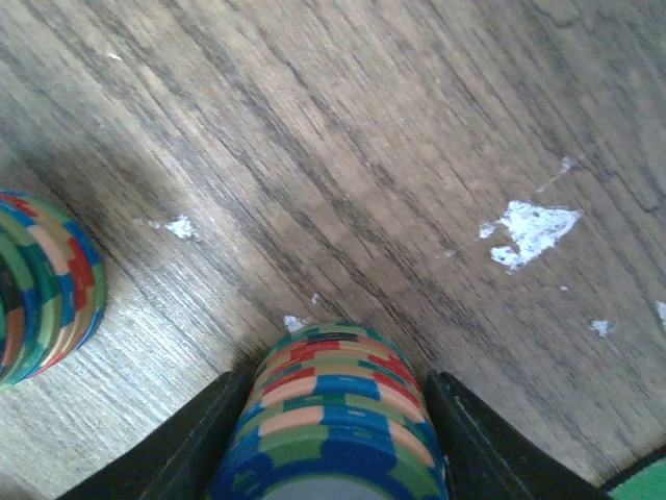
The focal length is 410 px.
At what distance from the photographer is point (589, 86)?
8.4 centimetres

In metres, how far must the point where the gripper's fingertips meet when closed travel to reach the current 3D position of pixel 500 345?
0.04

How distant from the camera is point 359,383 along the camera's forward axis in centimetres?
7.2

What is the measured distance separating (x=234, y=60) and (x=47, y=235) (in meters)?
0.05

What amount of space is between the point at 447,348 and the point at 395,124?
5.3cm

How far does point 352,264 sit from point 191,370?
0.148ft

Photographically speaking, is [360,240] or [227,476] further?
[360,240]

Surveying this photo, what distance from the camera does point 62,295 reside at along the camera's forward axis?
75 mm

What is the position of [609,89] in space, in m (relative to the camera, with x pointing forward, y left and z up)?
(0.084, -0.058, 0.034)

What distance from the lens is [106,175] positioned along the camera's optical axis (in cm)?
8.4

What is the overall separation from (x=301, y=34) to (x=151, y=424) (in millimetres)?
94

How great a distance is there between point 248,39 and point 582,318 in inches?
3.81

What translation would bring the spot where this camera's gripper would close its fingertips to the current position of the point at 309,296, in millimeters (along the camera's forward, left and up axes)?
(-3, 6, 24)

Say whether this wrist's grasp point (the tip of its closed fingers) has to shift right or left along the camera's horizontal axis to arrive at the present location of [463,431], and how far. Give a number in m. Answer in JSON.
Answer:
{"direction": "right", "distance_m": 0.022}

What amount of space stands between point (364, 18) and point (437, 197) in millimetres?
39

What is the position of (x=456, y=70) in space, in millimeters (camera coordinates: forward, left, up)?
(82, -25, 36)

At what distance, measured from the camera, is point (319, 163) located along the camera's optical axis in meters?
0.09

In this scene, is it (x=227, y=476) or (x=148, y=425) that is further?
(x=148, y=425)

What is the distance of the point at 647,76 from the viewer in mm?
84

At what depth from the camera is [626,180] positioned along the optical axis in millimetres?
89

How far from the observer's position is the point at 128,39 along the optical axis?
78 millimetres

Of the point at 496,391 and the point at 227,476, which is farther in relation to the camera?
the point at 496,391

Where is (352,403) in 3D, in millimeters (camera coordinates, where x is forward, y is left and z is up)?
(68, -4, -26)

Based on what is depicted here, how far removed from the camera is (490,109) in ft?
0.28
